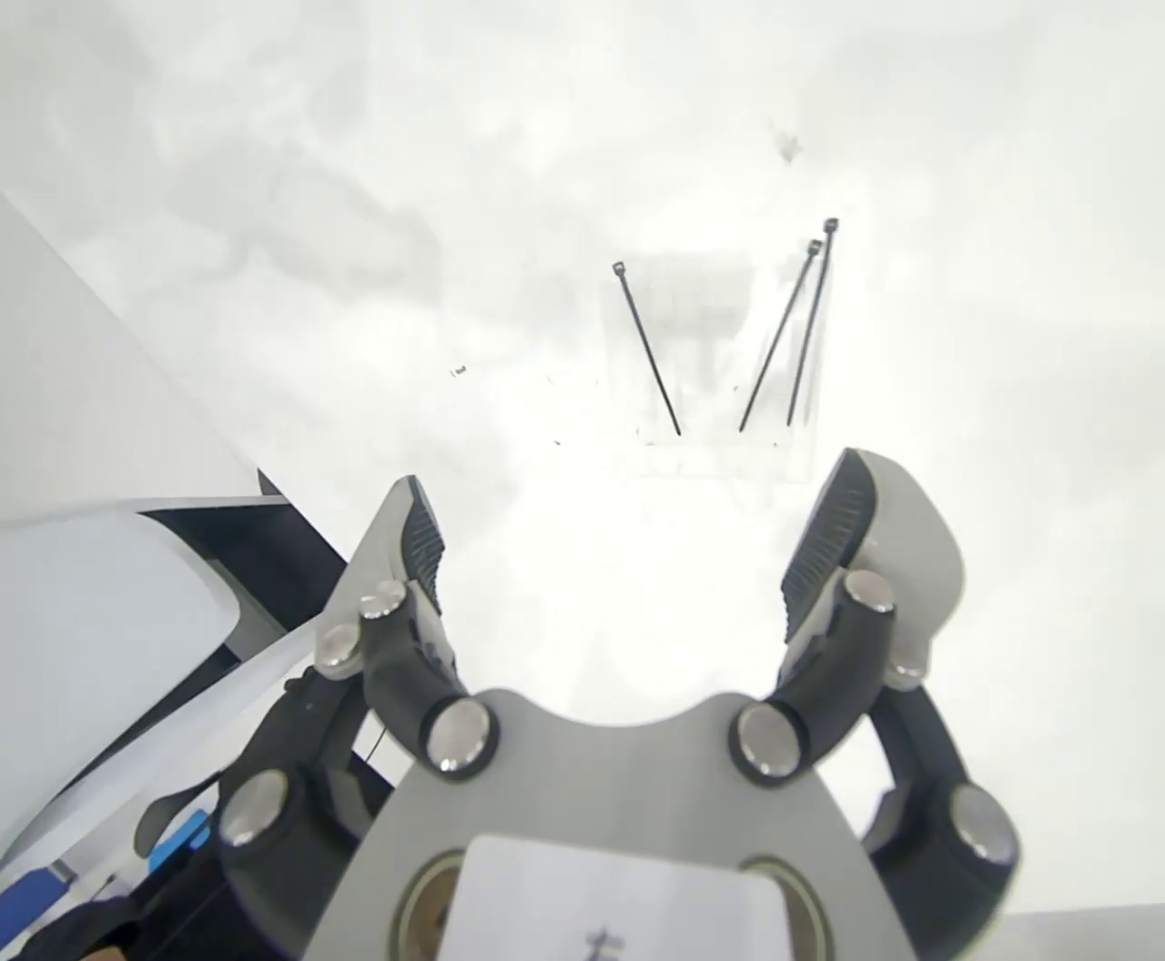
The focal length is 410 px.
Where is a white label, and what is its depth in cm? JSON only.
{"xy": [528, 899], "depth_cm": 4.6}
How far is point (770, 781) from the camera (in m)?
0.054
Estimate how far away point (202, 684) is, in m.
0.346
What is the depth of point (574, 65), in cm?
18.8
